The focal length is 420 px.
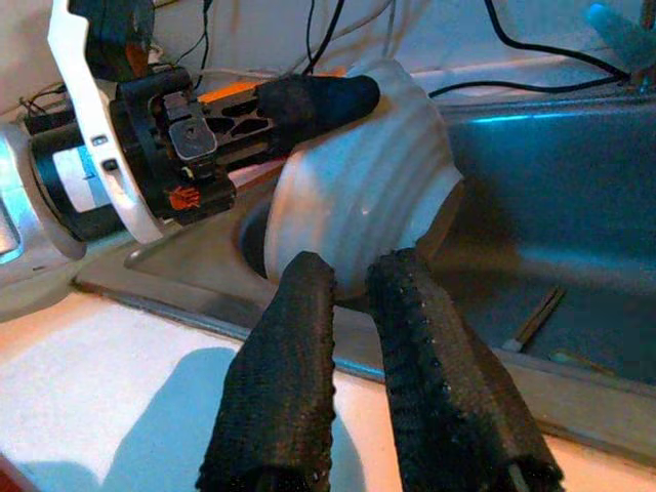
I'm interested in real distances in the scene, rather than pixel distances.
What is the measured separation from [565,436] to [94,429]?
0.145 m

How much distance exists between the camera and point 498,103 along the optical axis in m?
0.459

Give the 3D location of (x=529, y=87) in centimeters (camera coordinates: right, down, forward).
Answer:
(23.0, -17.5, 46.3)

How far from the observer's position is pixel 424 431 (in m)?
0.062

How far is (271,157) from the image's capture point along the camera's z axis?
181 mm

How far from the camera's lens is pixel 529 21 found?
0.441 metres

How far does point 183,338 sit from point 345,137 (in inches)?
4.32

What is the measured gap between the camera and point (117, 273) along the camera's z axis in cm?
22.2

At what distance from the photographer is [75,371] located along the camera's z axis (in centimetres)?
16.6

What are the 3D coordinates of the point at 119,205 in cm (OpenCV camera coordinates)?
(-7.7, -1.4, 15.3)

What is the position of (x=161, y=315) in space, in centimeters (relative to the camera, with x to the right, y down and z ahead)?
(-7.3, 3.2, 18.3)

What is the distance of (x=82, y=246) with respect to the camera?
0.177 metres

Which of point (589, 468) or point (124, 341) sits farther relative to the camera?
point (124, 341)

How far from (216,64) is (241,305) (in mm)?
669

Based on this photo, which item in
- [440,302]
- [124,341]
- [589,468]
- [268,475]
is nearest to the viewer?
[268,475]

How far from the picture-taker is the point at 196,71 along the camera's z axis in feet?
2.473

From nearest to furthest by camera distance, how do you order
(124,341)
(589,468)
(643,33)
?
(589,468) < (124,341) < (643,33)

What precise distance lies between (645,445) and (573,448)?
0.050 feet

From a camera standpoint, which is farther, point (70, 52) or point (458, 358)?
point (70, 52)

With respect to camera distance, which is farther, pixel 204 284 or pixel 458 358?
pixel 204 284

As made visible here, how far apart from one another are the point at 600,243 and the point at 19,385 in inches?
18.43

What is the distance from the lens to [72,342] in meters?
0.183

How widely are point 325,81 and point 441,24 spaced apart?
392mm
